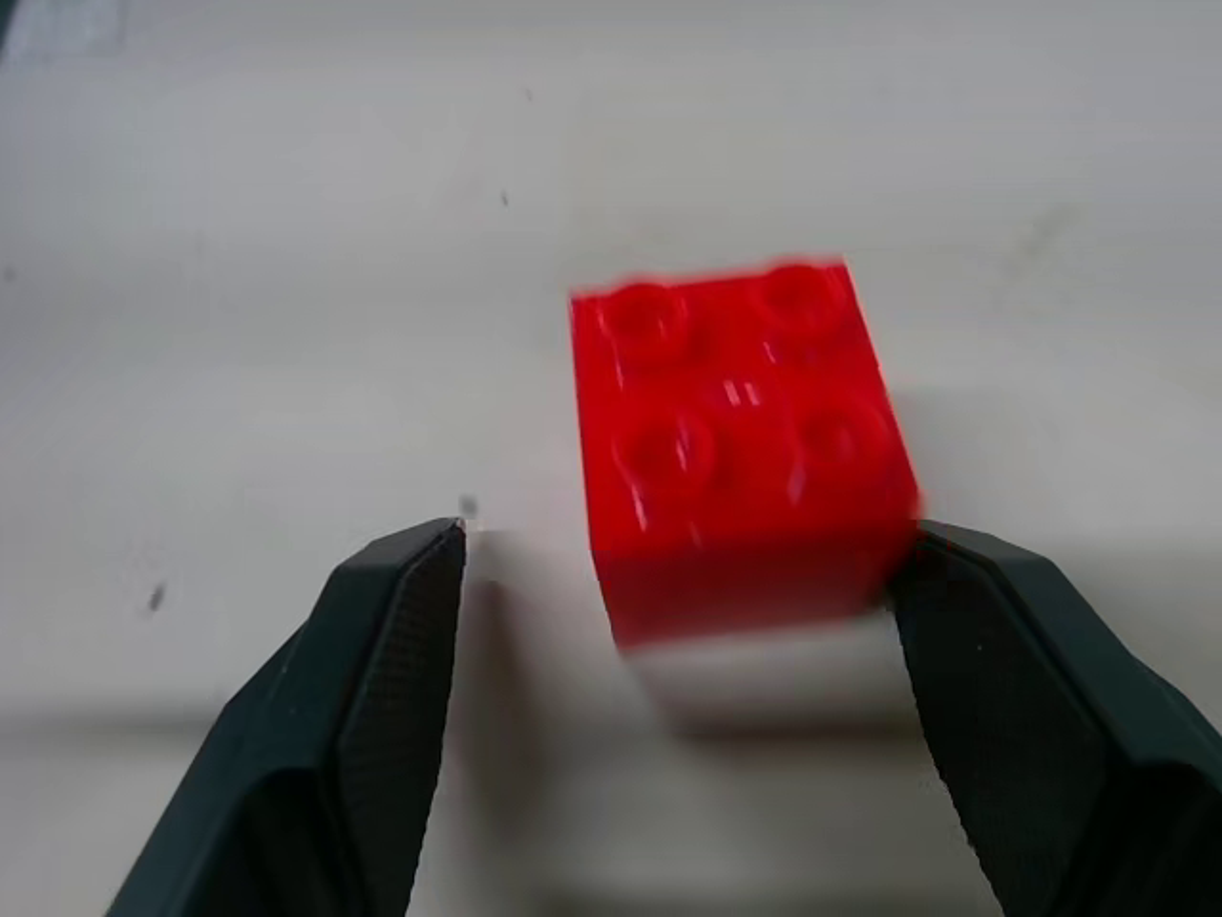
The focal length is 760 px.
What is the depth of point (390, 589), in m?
0.07
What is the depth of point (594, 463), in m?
0.08
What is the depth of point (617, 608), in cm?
8.9
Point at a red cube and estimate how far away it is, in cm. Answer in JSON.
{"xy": [753, 501], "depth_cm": 7.8}
